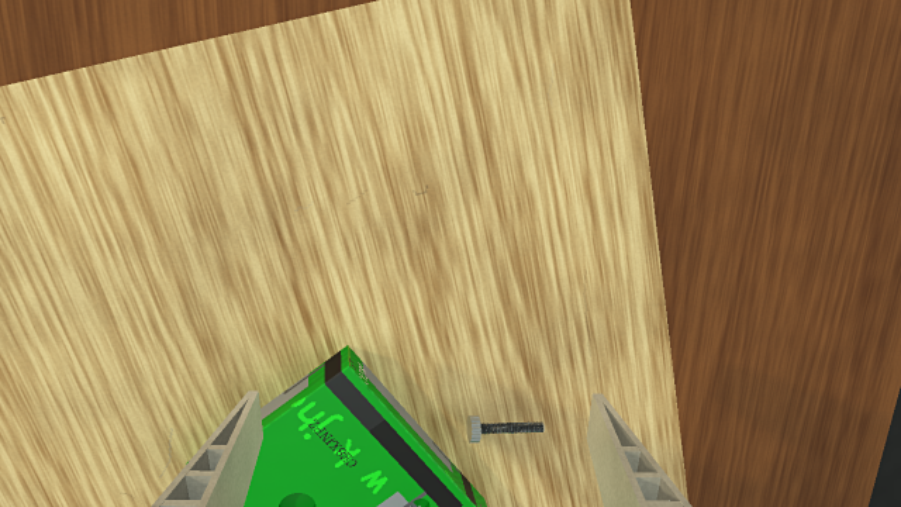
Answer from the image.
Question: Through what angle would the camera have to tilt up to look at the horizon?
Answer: 69 degrees

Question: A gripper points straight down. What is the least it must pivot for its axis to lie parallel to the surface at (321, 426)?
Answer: 90 degrees

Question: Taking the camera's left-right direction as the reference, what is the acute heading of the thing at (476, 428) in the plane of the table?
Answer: 4 degrees

